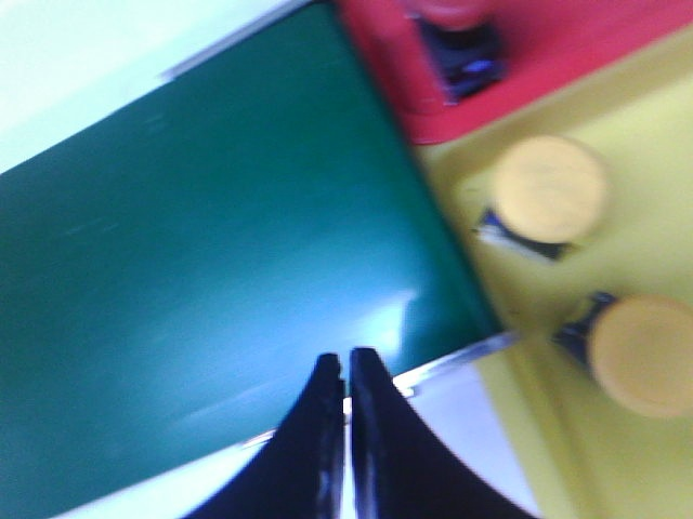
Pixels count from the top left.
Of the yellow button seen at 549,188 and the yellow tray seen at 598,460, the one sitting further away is the yellow tray.
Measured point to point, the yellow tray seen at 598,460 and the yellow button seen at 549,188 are 13.5cm apart.
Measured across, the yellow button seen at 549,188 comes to 3.8cm.
